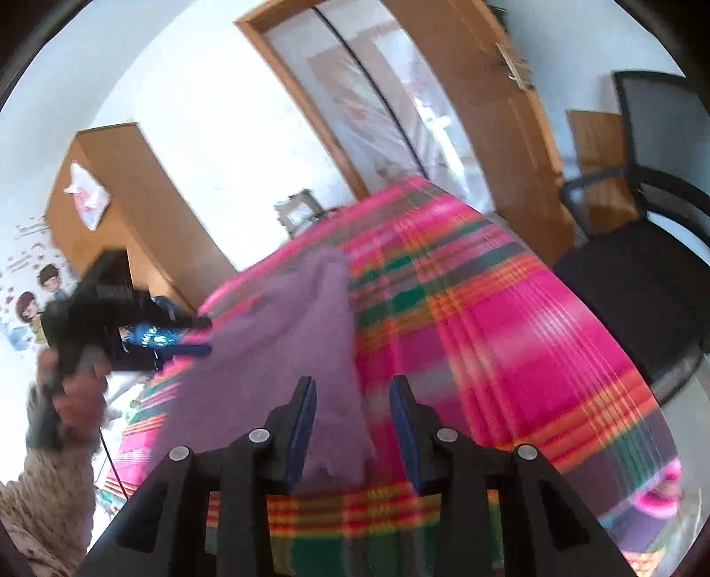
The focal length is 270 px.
How far away from the viewer does pixel (207, 460) sit? -> about 6.7 cm
How far away from the viewer does the wooden cabinet near (133, 200) sit? -> about 104.6 cm
How far away from the viewer does the plaid cover near (510, 320) sit? -> about 17.3 cm
